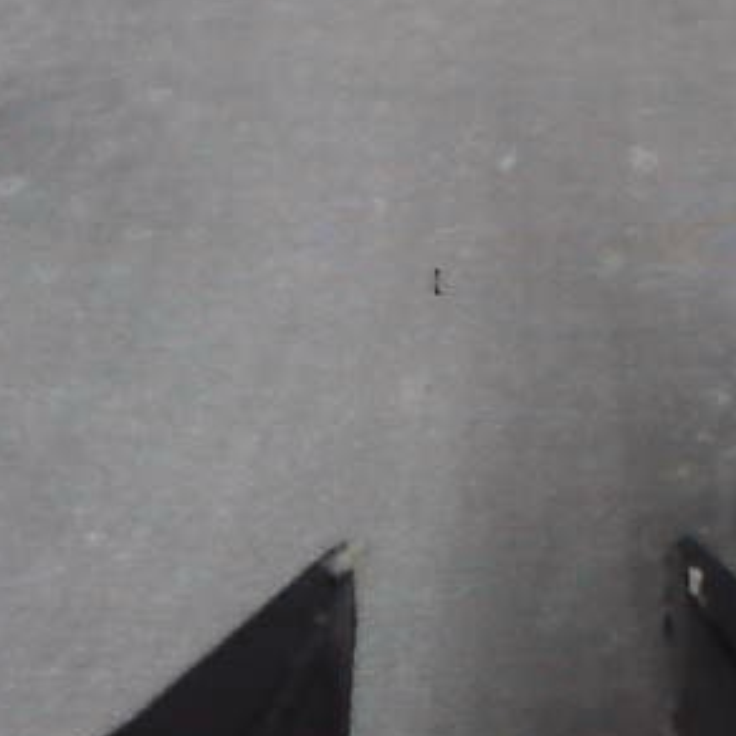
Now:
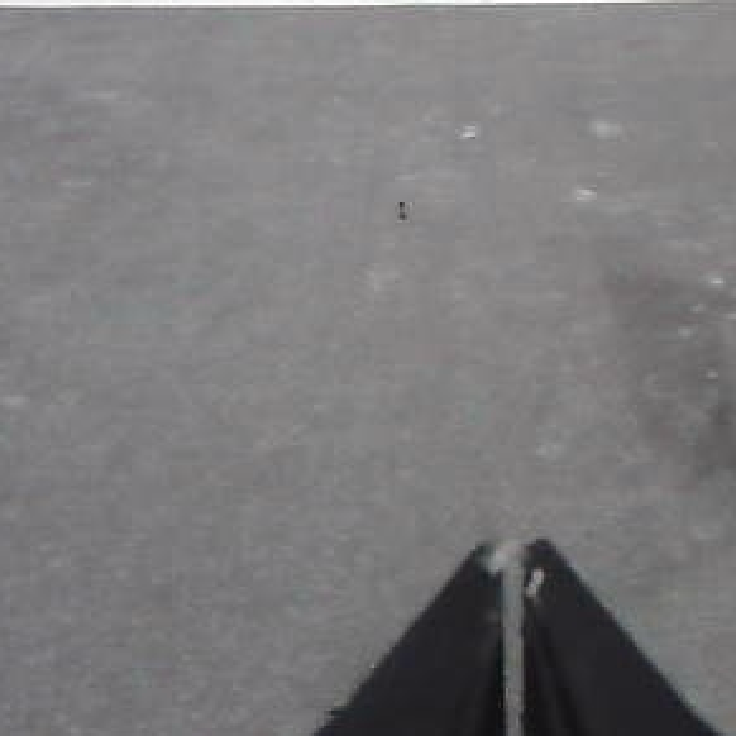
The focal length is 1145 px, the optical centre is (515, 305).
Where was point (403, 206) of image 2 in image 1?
[438, 275]
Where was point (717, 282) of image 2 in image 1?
[724, 399]
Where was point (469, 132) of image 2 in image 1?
[508, 161]
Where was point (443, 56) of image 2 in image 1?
[490, 34]
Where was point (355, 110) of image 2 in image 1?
[398, 123]
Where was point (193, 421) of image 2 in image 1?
[245, 571]
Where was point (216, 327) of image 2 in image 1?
[264, 447]
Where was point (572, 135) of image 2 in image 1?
[609, 169]
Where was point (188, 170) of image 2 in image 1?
[239, 218]
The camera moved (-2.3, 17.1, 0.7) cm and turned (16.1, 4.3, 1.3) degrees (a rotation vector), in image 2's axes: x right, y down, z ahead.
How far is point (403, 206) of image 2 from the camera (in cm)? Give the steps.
Same point in image 1: (438, 275)
Lens distortion: small
Corrected for the turn = (438, 275) rotated by (-16.1, -4.3, -1.3) degrees = (350, 607)
Parallax in y = 607 - 206 = 401 px
Pixels from centre = 607 - 305 = 302 px
Depth = (focal length * move down - pixels from centre * move ahead) / parallax = (1145 * 17.1 - 302 * 0.7) / 401 = (19579.5 - 211.4) / 401 = 19368.1 / 401 = 48.3 cm
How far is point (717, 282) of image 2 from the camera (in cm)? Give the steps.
Same point in image 1: (724, 399)
Lens distortion: small
Corrected for the turn = (724, 399) rotated by (-16.1, -4.3, -1.3) degrees = (652, 733)
Parallax in y = 733 - 282 = 451 px
Pixels from centre = 733 - 305 = 428 px
Depth = (focal length * move down - pixels from centre * move ahead) / parallax = (1145 * 17.1 - 428 * 0.7) / 451 = (19579.5 - 299.6) / 451 = 19279.9 / 451 = 42.7 cm
